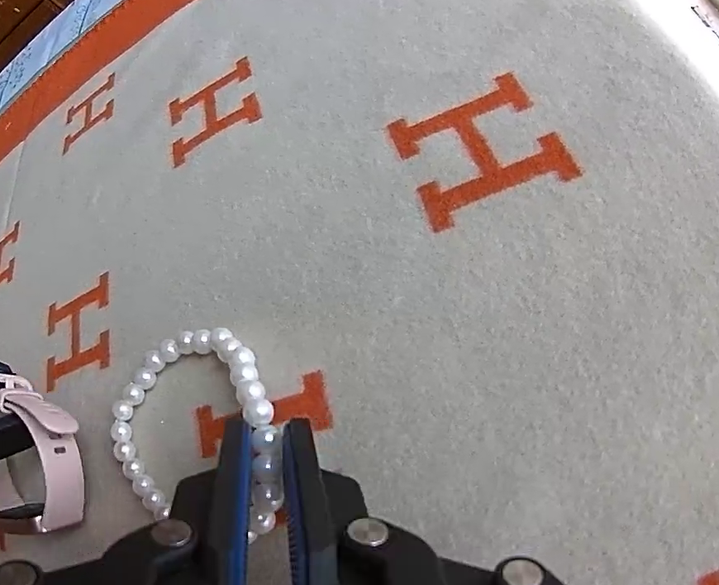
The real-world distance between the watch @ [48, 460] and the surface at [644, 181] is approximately 201 mm.
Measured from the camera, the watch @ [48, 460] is 139 mm away.
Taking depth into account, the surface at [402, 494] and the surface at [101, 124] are 246 mm apart.
